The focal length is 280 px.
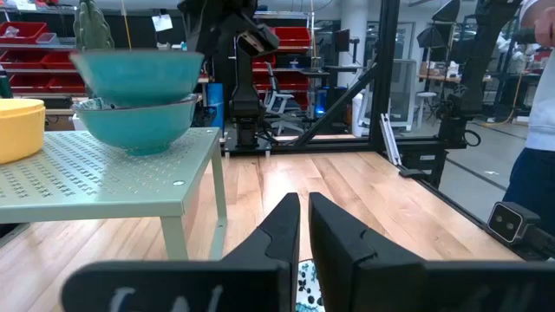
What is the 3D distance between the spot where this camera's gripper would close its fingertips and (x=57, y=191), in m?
0.210

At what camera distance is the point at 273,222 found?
78mm

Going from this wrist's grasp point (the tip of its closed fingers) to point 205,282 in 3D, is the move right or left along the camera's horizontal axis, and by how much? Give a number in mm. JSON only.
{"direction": "left", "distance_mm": 19}

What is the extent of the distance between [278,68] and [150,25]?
218.5cm

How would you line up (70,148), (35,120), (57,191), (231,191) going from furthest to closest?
(231,191)
(70,148)
(35,120)
(57,191)

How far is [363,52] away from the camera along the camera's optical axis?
3629mm

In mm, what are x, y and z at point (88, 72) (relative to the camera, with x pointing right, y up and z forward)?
(-164, 74, 238)

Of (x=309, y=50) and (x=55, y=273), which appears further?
(x=309, y=50)

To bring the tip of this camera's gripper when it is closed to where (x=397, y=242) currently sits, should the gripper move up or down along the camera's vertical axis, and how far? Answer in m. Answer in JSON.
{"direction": "down", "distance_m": 0.101}

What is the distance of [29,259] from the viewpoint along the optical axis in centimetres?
36.7

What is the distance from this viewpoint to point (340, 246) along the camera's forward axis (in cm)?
6.9

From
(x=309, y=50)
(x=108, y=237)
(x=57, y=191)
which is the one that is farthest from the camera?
(x=309, y=50)

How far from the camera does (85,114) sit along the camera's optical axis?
0.251 meters

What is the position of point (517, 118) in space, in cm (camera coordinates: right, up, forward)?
(332.6, 56.6, 388.9)

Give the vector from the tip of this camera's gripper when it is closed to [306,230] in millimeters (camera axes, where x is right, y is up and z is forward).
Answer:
(31, -92, 323)

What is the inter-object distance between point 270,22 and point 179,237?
4883 mm

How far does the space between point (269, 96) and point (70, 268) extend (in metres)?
3.883

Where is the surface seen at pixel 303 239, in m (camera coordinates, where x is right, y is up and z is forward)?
(0.034, -0.118, 0.408)

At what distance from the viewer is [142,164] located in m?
0.271

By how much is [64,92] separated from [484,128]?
18.748 feet

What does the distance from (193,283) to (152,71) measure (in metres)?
0.249

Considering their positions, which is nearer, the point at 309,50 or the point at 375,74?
the point at 375,74

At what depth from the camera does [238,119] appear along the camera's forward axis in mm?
734

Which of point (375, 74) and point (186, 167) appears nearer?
point (186, 167)

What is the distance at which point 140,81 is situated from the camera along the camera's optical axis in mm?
243

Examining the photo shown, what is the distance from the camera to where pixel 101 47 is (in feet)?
1.898

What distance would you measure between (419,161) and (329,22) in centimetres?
419.7
